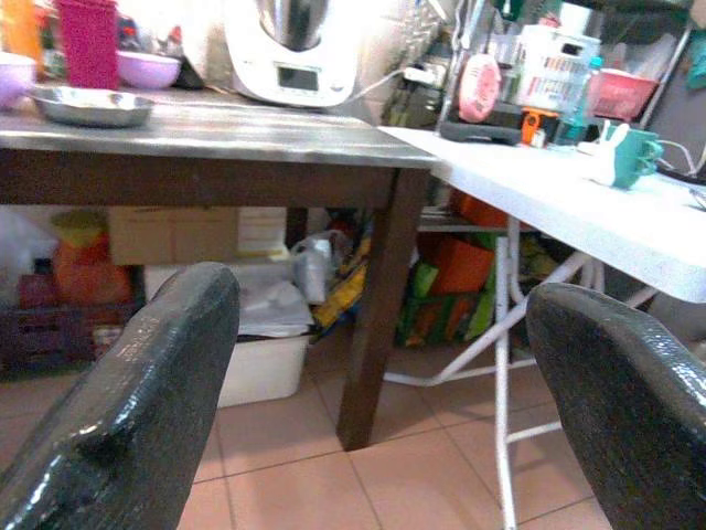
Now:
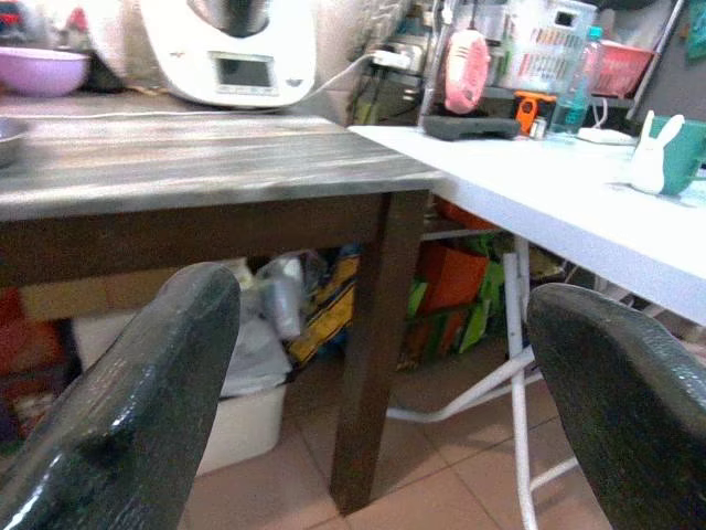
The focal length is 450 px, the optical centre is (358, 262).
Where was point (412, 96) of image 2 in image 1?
[433, 106]
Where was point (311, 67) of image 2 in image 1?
[352, 78]
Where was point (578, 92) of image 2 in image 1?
[579, 111]
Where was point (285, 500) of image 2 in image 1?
[299, 434]
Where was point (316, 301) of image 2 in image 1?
[339, 274]
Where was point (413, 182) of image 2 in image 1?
[415, 162]
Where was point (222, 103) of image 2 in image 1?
[278, 101]
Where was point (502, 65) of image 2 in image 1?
[514, 85]
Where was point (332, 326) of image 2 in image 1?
[352, 295]
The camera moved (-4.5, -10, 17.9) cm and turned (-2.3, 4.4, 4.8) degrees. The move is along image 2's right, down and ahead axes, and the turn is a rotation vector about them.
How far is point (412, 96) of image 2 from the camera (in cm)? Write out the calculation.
Match in image 1: (433, 106)
Lens distortion: small
Corrected for the turn = (433, 106) rotated by (2.3, -4.4, -4.8) degrees = (385, 83)
Shift in x = 385 - 412 = -27 px
Pixels from centre = 385 - 358 = 27 px
Depth = (focal length * move right - pixels from centre * move ahead) / shift = (450 * (-4.5) - 27 * 17.9) / (-27) = (-2025 - 483.3) / (-27) = -2508.3 / (-27) = 92.9 cm
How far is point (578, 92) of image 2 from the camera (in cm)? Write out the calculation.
Match in image 1: (579, 111)
Lens distortion: small
Corrected for the turn = (579, 111) rotated by (2.3, -4.4, -4.8) degrees = (527, 80)
Shift in x = 527 - 578 = -51 px
Pixels from centre = 527 - 358 = 169 px
Depth = (focal length * move right - pixels from centre * move ahead) / shift = (450 * (-4.5) - 169 * 17.9) / (-51) = (-2025 - 3025.1) / (-51) = -5050.1 / (-51) = 99.0 cm
